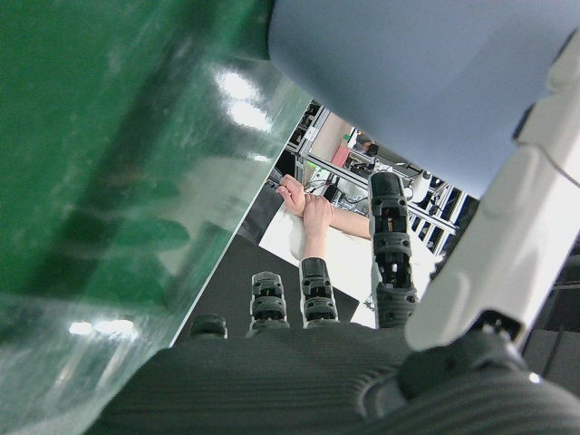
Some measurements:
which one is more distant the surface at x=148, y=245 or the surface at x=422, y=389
surface at x=148, y=245
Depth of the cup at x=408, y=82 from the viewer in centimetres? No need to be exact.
13
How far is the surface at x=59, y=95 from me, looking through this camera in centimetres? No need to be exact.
8
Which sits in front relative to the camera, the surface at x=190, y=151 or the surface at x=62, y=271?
surface at x=62, y=271
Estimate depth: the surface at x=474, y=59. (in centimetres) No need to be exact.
12
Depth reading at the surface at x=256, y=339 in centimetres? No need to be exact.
10
